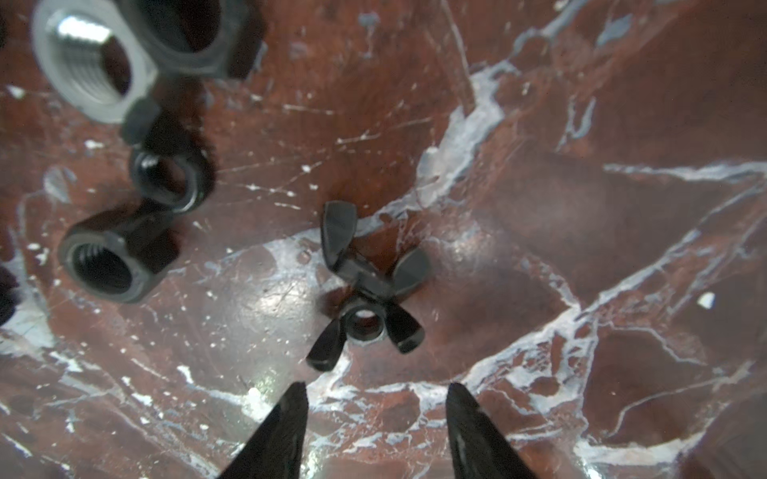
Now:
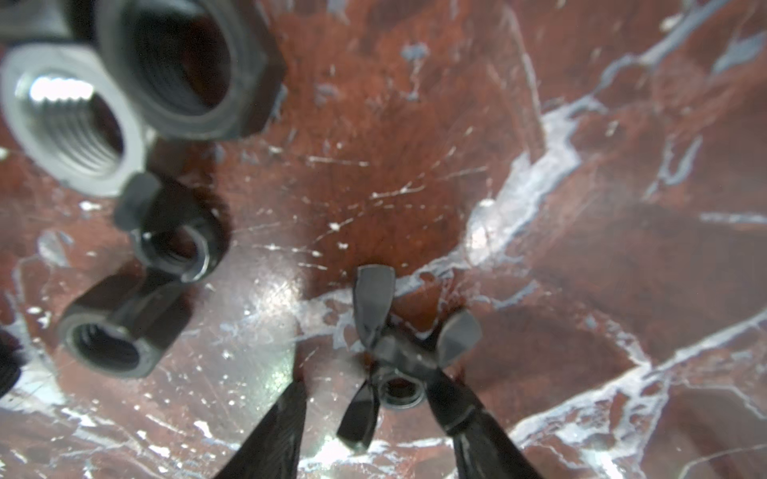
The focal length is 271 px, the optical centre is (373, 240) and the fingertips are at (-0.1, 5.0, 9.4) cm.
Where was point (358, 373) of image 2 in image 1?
[328, 313]
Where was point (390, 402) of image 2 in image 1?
[356, 337]
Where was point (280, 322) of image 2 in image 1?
[259, 260]
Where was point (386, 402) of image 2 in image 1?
[352, 337]
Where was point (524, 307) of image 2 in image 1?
[469, 249]
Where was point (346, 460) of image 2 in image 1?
[319, 408]
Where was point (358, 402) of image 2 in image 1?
[326, 332]
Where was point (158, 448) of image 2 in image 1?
[141, 395]
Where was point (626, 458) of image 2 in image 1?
[569, 403]
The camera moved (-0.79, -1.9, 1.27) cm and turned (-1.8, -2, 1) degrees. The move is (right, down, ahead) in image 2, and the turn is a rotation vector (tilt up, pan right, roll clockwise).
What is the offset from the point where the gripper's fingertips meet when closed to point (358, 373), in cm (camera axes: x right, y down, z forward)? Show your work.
In image 1: (328, 313)
Lens distortion: small
Corrected for the turn = (328, 313) rotated by (1.8, 2, -1) degrees = (339, 304)
Disparity in y = 304 - 373 = -69 px
Pixels from centre = 304 - 240 = 64 px
Depth = (focal length * move down - pixels from centre * move ahead) / disparity = (271 * (-1.9) - 64 * 1.27) / (-69) = (-514.9 - 81.28) / (-69) = -596.18 / (-69) = 8.6 cm
Right of the camera ~ -0.5 cm
Down from the camera ~ 4.0 cm
Offset = (right, down, depth) - fingertips = (-0.5, 4.0, 8.6) - (-0.1, 5.0, 9.4) = (-0.4, -1.0, -0.8) cm
If I closed now, would that point be between the fingertips? maybe
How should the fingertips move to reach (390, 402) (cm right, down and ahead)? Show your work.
In image 1: (356, 337)
Lens distortion: small
Corrected for the turn = (356, 337) rotated by (1.8, 2, -1) degrees = (367, 328)
Disparity in y = 328 - 402 = -74 px
Pixels from centre = 328 - 240 = 88 px
Depth = (focal length * move down - pixels from centre * move ahead) / disparity = (271 * (-1.9) - 88 * 1.27) / (-74) = (-514.9 - 111.76) / (-74) = -626.66 / (-74) = 8.5 cm
Right of the camera ~ 0.5 cm
Down from the camera ~ 4.7 cm
Offset = (right, down, depth) - fingertips = (0.5, 4.7, 8.5) - (-0.1, 5.0, 9.4) = (0.6, -0.3, -0.9) cm
If I closed now, would that point be between the fingertips? yes
